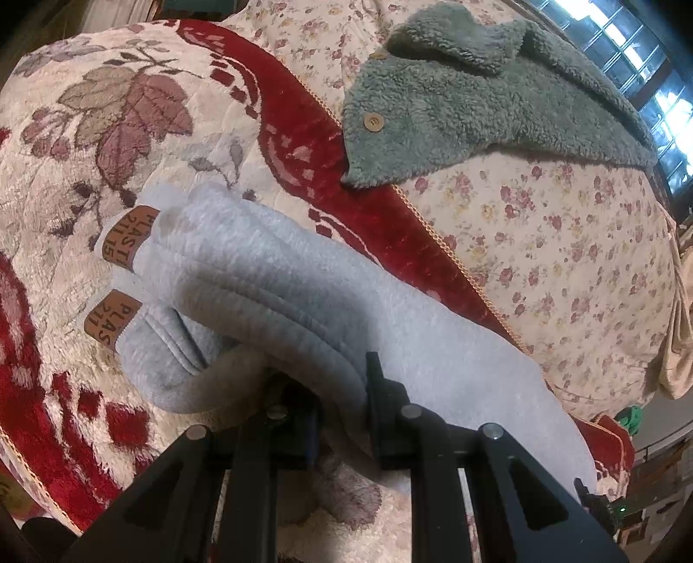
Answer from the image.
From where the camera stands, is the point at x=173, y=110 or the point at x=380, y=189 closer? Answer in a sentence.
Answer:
When the point at x=173, y=110 and the point at x=380, y=189 are compared by distance to the camera, the closer is the point at x=173, y=110.
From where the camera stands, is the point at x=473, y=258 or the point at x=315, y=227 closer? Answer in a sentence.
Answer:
When the point at x=473, y=258 and the point at x=315, y=227 are compared by distance to the camera, the closer is the point at x=315, y=227.
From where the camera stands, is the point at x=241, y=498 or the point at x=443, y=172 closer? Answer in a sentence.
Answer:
When the point at x=241, y=498 and the point at x=443, y=172 are compared by distance to the camera, the closer is the point at x=241, y=498.
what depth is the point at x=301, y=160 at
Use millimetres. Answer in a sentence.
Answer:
The point at x=301, y=160 has a depth from the camera of 309 mm.
